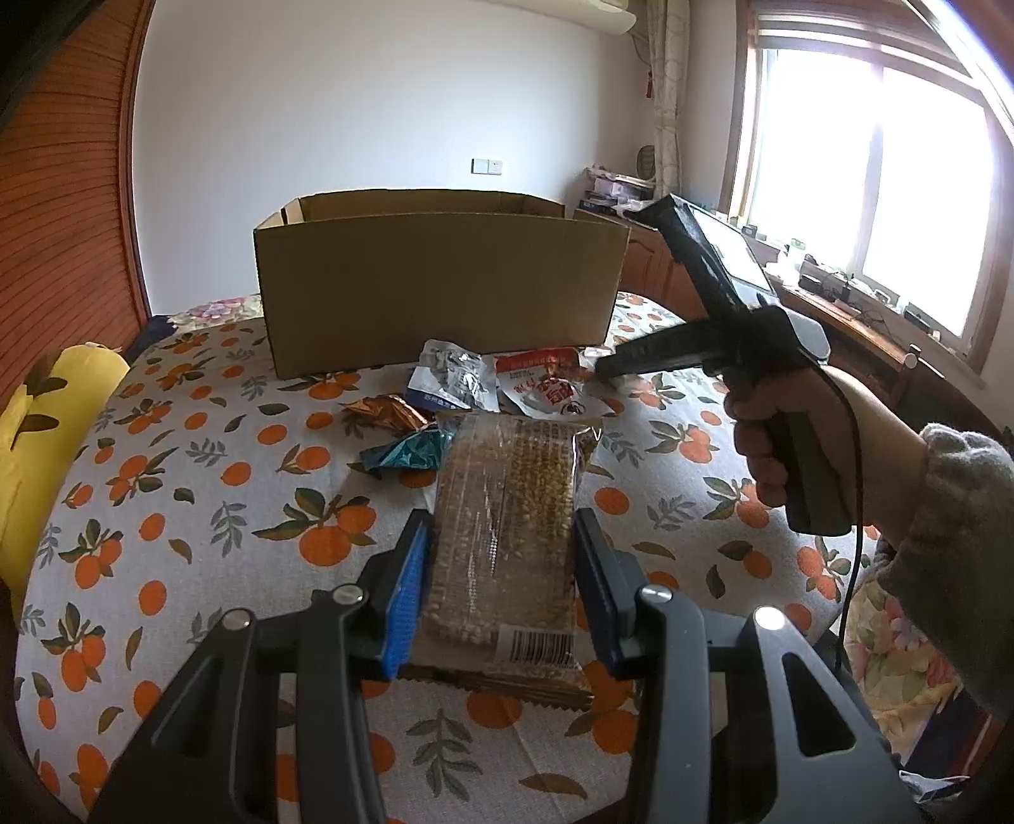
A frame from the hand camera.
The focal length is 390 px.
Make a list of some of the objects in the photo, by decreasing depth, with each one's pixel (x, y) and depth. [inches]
- red white snack packet: [547, 383], 11.3 in
- brown cardboard box: [354, 279], 9.8 in
- brown foil wrapper: [391, 411], 9.3 in
- teal foil wrapper: [426, 449], 8.1 in

